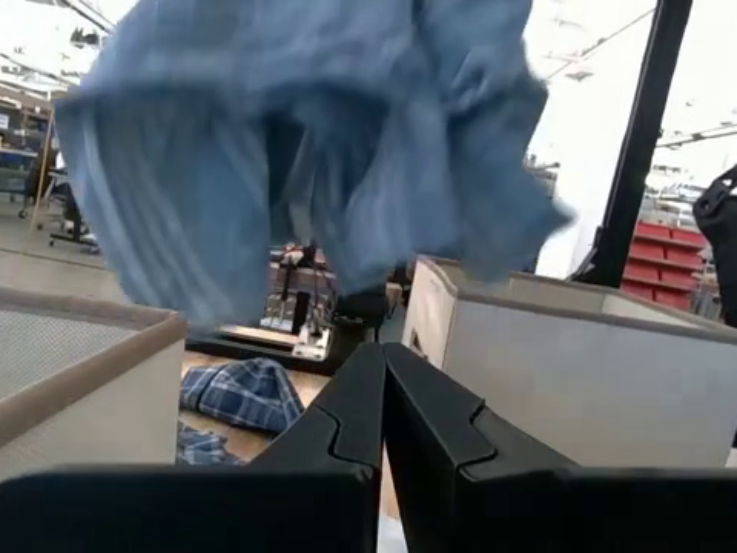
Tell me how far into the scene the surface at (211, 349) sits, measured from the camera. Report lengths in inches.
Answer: 31
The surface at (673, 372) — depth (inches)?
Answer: 18
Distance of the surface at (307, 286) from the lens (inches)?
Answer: 71
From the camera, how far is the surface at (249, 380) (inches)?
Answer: 24
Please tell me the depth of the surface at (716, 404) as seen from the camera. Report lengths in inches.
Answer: 19
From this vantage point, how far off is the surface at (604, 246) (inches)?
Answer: 30
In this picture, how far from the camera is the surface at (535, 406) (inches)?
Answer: 18
